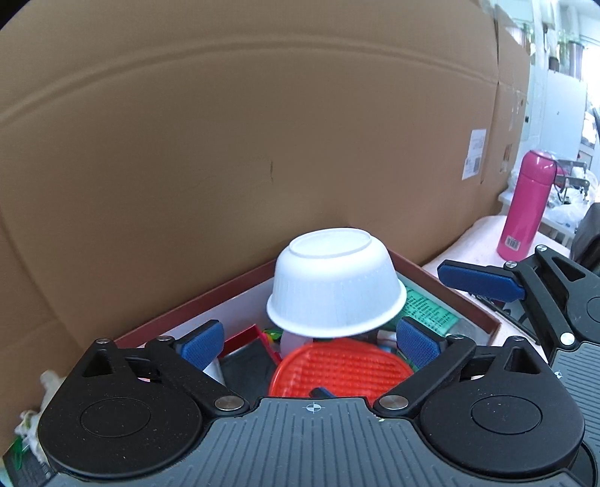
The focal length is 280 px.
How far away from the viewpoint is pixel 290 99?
0.594 feet

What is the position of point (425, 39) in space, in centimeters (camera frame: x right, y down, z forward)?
(12.3, -23.5, 21.8)

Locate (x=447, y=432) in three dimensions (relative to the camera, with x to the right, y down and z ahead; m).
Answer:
(0.029, 0.038, 0.046)

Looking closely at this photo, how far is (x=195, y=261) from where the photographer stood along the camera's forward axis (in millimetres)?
200

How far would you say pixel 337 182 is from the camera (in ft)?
0.81

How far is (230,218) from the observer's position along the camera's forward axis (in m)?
0.20

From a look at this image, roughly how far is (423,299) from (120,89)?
268 mm

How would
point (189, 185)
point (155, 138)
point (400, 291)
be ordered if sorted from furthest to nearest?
point (400, 291) → point (189, 185) → point (155, 138)

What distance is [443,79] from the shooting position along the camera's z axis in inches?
10.36

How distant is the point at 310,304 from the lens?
0.17 m

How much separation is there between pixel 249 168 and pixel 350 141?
98mm

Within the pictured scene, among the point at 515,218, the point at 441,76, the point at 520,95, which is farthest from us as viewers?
the point at 520,95

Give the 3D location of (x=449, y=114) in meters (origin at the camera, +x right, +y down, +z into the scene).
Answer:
(0.180, -0.184, 0.302)

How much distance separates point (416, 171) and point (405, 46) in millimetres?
152

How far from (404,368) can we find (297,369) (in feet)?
0.25

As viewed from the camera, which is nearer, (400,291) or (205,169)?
(205,169)

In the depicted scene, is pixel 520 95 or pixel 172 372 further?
pixel 520 95

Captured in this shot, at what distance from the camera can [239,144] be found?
0.18m

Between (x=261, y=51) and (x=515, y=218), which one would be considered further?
(x=515, y=218)

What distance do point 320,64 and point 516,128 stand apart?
62.3cm

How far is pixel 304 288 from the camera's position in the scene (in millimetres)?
177

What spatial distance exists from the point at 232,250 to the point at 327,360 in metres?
0.11

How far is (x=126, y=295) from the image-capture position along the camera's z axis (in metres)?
0.17
